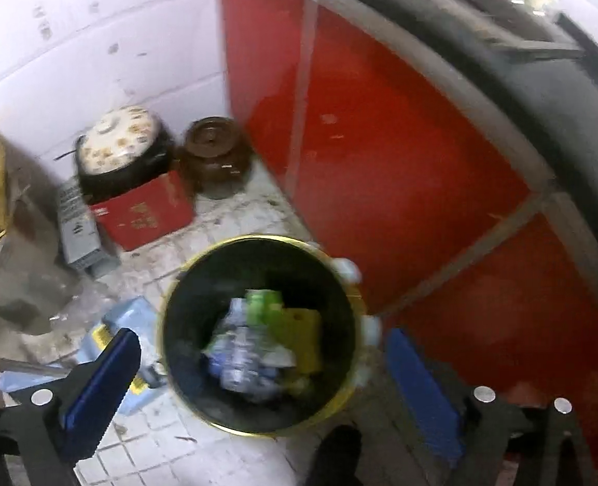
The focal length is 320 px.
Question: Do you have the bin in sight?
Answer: yes

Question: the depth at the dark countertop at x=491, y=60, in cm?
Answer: 19.5

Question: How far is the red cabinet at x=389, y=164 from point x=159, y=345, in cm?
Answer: 38.3

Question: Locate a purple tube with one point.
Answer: no purple tube in this image

